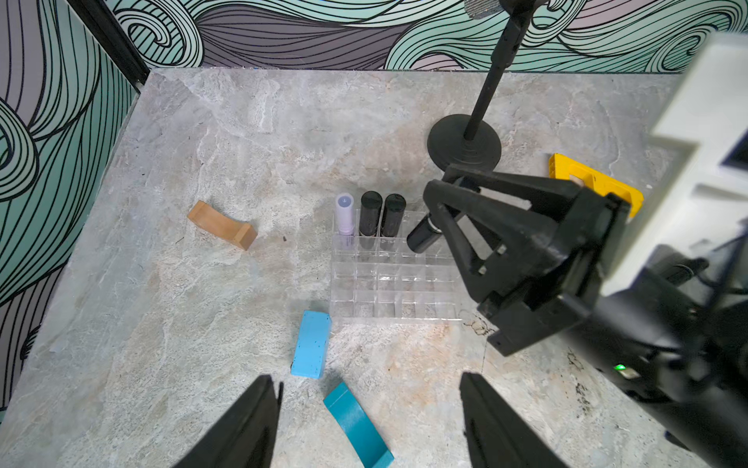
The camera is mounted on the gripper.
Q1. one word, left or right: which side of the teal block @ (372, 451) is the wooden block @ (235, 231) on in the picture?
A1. left

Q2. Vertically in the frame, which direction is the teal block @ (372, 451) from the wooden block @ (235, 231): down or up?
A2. down

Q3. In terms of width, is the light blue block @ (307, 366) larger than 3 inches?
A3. no

